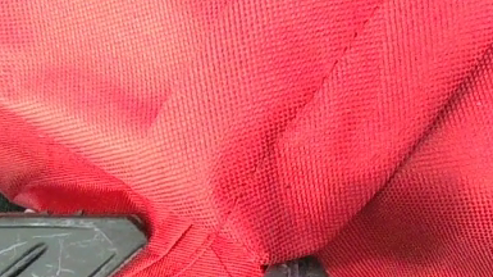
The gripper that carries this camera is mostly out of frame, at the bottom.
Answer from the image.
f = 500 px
The red fabric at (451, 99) sits 65 mm from the gripper's fingertips.
